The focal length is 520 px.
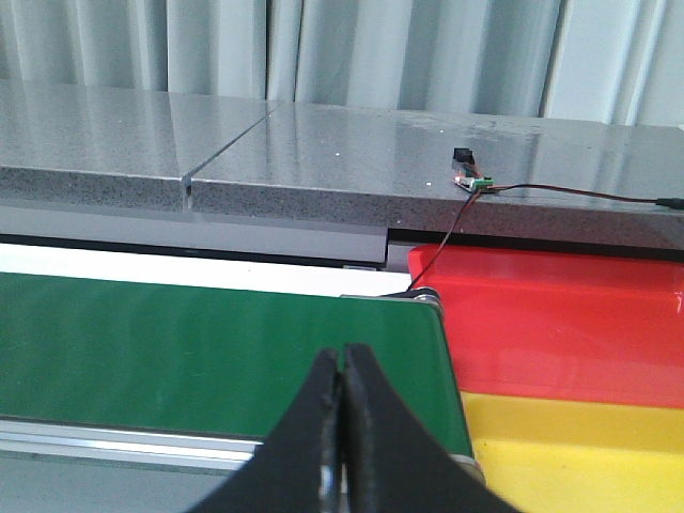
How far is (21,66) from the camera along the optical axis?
3.890ft

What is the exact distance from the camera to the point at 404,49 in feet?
3.646

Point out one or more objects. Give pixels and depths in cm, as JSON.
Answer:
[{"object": "yellow tray", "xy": [577, 454], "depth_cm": 35.6}, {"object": "red tray", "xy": [556, 326], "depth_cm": 51.1}]

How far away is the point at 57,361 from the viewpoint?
31.2 cm

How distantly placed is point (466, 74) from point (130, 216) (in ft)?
2.691

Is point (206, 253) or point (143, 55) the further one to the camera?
point (143, 55)

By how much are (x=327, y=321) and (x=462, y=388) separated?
10.6 cm

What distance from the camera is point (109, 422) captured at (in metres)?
0.272

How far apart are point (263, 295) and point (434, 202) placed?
0.786 feet

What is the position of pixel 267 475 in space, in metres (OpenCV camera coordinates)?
(-0.009, 0.030, 0.069)

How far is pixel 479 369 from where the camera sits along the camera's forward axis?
0.437 m

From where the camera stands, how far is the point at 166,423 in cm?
27.2

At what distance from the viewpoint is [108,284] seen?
39.5cm

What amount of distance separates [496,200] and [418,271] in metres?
0.113

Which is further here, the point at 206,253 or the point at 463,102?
the point at 463,102

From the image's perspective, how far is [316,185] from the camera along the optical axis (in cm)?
57.4

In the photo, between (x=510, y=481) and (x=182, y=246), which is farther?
(x=182, y=246)

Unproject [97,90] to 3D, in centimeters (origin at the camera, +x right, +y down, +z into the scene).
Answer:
(-49.6, -31.7, 109.3)
